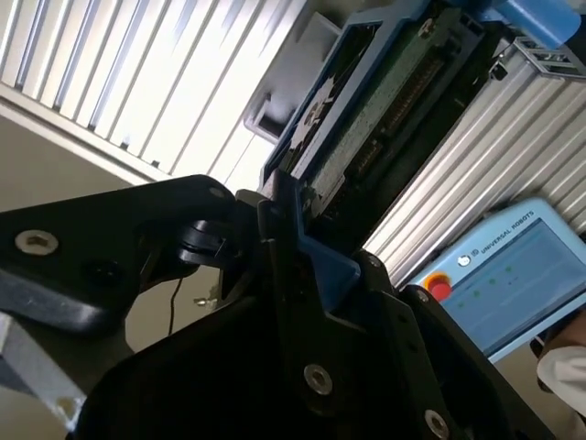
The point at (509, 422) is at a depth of 3 inches.
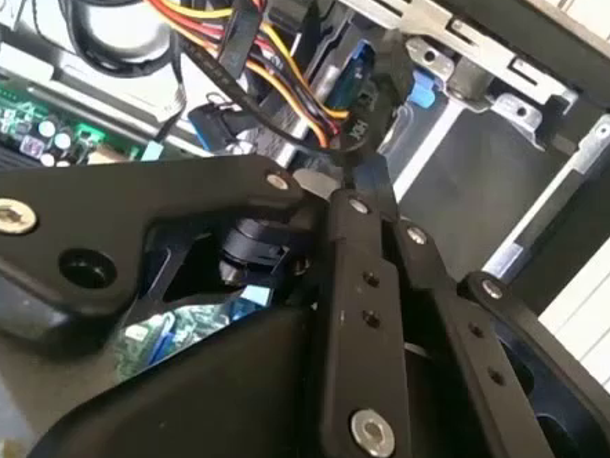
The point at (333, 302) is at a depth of 3 inches.
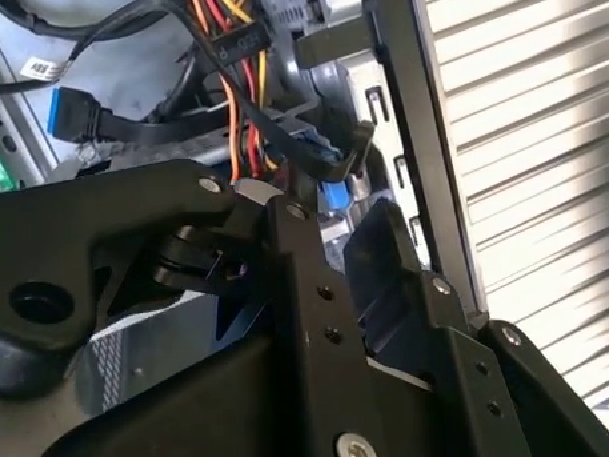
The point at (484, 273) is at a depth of 16 inches.
